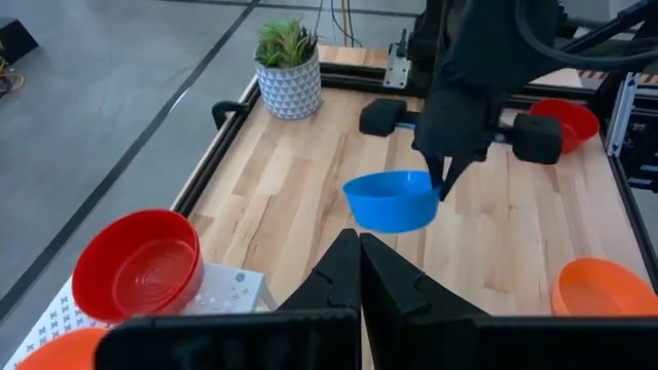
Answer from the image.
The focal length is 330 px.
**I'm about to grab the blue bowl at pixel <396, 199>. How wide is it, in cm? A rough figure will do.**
~10 cm

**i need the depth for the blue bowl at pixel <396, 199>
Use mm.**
~350 mm

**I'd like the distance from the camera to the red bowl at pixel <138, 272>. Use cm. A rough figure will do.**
~37 cm

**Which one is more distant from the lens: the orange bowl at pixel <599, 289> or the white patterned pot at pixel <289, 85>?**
the white patterned pot

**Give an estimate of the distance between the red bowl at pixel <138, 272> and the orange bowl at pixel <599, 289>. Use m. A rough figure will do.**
~0.60 m

